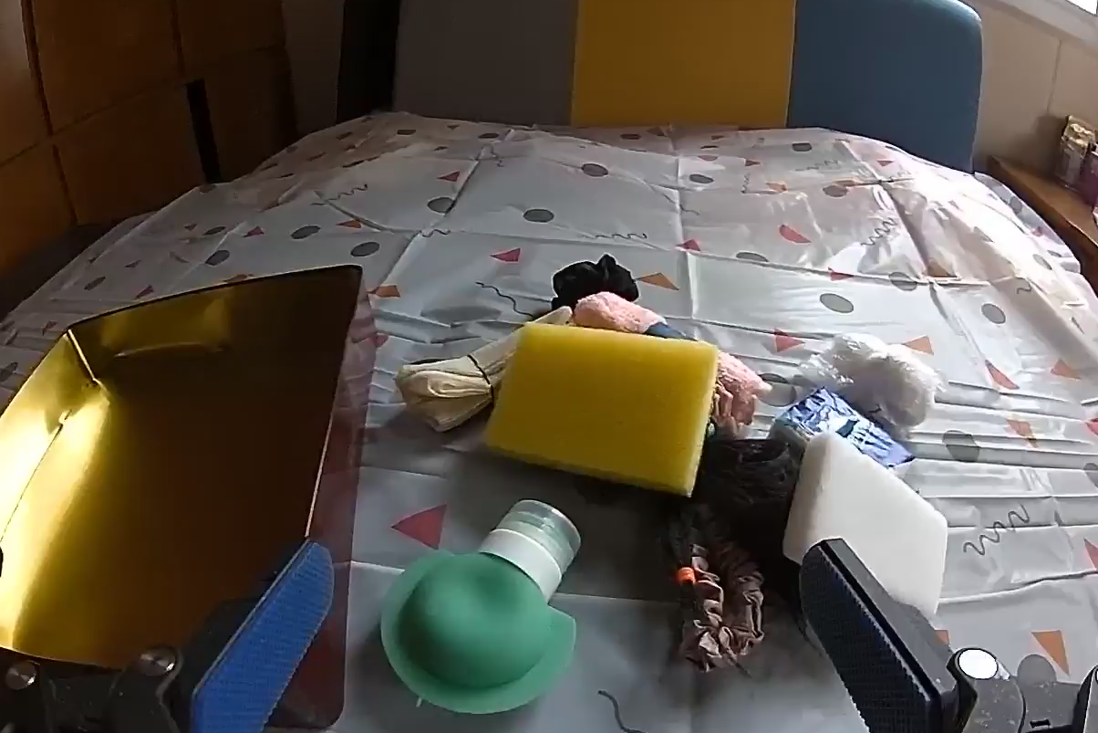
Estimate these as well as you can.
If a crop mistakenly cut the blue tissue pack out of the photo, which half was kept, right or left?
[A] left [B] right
[A] left
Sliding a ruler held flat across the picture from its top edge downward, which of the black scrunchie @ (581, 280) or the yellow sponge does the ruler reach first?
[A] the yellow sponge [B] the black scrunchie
[B] the black scrunchie
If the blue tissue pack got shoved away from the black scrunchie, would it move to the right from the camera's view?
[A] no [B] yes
[B] yes
